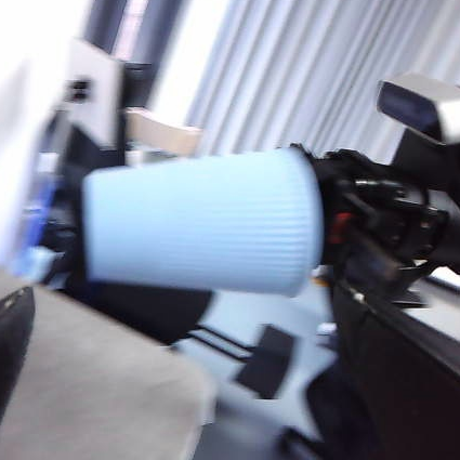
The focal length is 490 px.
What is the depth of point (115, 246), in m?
0.264
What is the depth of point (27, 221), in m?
1.763
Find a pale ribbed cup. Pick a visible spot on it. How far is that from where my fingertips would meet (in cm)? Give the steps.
Where the fingertips would meet: at (185, 300), depth ≈ 13.3 cm
Pale ribbed cup: at (232, 222), depth ≈ 25.9 cm
Ahead = object depth - fingertip depth = 25.9 - 13.3 = 12.6 cm
Right of the fingertips ≈ 2.5 cm
Down from the fingertips ≈ -1.5 cm
Distance = sqrt(ahead^2 + right^2 + down^2) = sqrt(12.6^2 + 2.5^2 + (-1.5)^2) = 12.9 cm
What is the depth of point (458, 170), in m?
0.281
